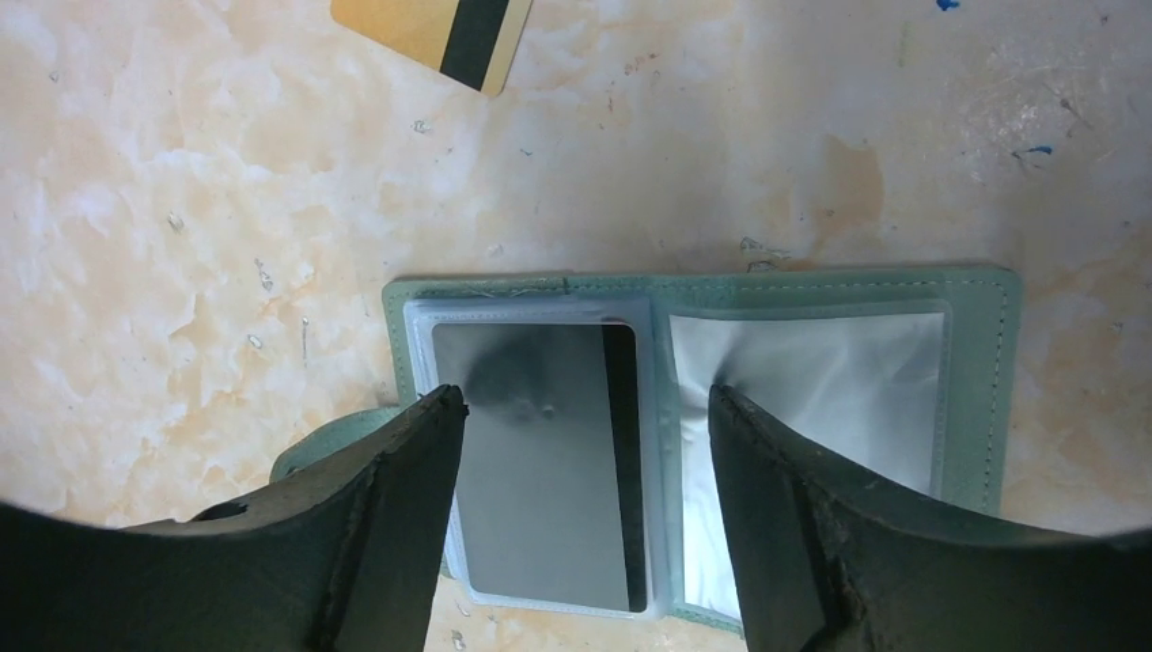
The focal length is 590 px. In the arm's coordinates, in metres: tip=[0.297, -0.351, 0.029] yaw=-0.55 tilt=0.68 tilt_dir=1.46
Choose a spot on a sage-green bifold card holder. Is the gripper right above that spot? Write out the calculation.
Sage-green bifold card holder: at (870, 352)
Where the gripper would land: (592, 394)
Error right in the picture ≈ 0.066 m
Error up in the picture ≈ 0.016 m
Picture right, in the arm's axes = (cos(yaw), sin(yaw)) = (cos(-0.55), sin(-0.55)) = (0.853, -0.523)
Picture up, in the arm's axes = (-sin(yaw), cos(yaw)) = (0.523, 0.853)
Move = error right * picture right + error up * picture up = 0.066 * (0.853, -0.523) + 0.016 * (0.523, 0.853) = (0.065, -0.021) m
Target = tip + move = (0.297, -0.351) + (0.065, -0.021) = (0.362, -0.372) m
Length of the move = sqrt(0.065^2 + (-0.021)^2) = 0.068 m
Lined up (within 0.02 m)? 0.068 >= 0.02, so no
